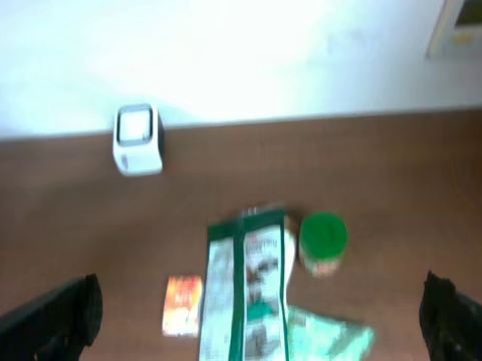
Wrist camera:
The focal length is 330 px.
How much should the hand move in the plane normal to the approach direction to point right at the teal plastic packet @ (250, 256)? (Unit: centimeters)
Left 1 centimeter, down 24 centimeters.
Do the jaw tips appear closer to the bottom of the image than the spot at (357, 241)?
Yes.
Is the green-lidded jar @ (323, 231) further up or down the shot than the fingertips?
The green-lidded jar @ (323, 231) is further up in the shot.
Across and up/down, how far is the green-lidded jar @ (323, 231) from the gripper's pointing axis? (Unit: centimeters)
The gripper should go 10 centimeters to the right and 19 centimeters down.
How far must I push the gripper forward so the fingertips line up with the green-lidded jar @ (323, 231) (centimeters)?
32 centimeters.
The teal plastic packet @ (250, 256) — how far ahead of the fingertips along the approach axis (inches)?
13 inches.
